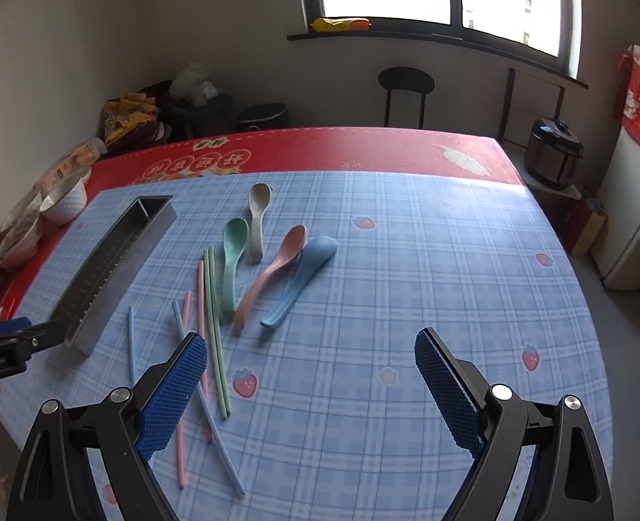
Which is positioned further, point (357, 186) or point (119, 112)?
point (119, 112)

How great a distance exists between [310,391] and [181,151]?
0.649 m

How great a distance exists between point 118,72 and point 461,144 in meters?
1.422

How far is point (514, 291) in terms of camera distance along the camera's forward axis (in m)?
0.280

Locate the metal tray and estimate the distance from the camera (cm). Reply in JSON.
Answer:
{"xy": [116, 269], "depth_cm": 30.7}

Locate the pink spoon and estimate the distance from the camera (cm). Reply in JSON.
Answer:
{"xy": [274, 269], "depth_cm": 31.2}

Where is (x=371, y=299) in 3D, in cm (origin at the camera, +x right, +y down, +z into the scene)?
(5.5, 4.1, 29.8)

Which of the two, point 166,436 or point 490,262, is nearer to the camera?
point 166,436

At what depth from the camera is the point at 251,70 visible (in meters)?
1.084

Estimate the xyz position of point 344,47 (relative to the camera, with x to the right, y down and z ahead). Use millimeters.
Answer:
(120, -926, 973)

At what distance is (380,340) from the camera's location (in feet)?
0.868

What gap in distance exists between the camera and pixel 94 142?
720 millimetres

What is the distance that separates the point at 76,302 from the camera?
11.99 inches

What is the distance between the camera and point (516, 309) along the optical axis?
0.867 ft

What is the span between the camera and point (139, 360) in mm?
262

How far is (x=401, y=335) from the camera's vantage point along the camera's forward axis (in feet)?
0.870

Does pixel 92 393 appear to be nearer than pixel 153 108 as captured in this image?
Yes

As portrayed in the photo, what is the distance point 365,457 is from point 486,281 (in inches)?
9.25

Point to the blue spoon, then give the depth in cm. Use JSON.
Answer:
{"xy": [304, 274], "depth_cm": 31.5}

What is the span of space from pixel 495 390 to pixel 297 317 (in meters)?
0.237
